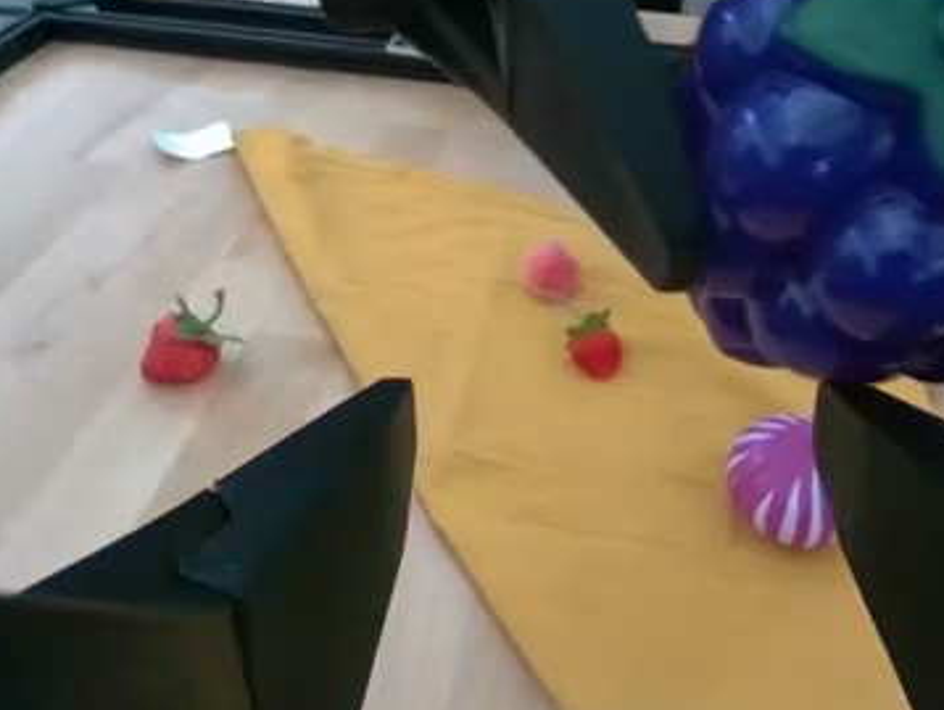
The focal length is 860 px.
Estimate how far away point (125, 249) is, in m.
0.477
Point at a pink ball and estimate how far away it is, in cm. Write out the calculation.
Location: (776, 489)
Edges: (761, 421), (789, 545)
Size in pixels = √((789 − 761)² + (545 − 421)²) = 127 px
Real size ≈ 4.8 cm
Distance = focal length × real size / size in pixels = 860 × 4.8 / 127 = 32.5 cm
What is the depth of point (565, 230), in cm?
49.9
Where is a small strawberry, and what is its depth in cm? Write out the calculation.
Location: (183, 349)
Edges: (165, 317), (218, 365)
Size in pixels = √((218 − 165)² + (365 − 317)²) = 72 px
Real size ≈ 3.3 cm
Distance = focal length × real size / size in pixels = 860 × 3.3 / 72 = 39.4 cm
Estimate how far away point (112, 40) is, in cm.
67.2
